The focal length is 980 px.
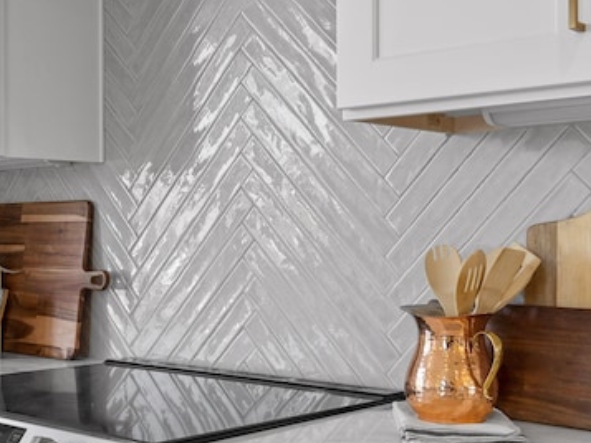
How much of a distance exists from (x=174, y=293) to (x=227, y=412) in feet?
2.22

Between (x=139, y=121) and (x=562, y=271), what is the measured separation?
117 centimetres

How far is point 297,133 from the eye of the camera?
208cm

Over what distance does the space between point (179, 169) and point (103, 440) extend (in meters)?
0.99

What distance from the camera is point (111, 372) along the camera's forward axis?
7.22 ft

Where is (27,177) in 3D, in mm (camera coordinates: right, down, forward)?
(-758, -124, 2727)

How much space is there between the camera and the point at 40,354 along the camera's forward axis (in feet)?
8.36

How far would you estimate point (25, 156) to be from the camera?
90.7 inches

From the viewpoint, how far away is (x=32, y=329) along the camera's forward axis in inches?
101

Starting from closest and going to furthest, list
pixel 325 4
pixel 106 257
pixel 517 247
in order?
pixel 517 247
pixel 325 4
pixel 106 257

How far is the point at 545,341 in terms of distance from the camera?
5.41ft

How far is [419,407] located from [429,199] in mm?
484

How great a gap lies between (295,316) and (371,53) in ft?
2.38

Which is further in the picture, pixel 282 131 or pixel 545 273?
pixel 282 131

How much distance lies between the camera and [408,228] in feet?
6.22

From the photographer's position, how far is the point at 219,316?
7.32 feet

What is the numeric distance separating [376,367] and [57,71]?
110 centimetres

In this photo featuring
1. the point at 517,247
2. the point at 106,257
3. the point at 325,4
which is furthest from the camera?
the point at 106,257

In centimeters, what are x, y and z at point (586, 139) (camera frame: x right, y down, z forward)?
(48, -14, 167)

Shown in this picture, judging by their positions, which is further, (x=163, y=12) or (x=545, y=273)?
(x=163, y=12)

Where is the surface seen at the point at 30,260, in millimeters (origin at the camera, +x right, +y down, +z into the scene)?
(-723, 106, 2631)

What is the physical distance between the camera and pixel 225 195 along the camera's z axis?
2222mm
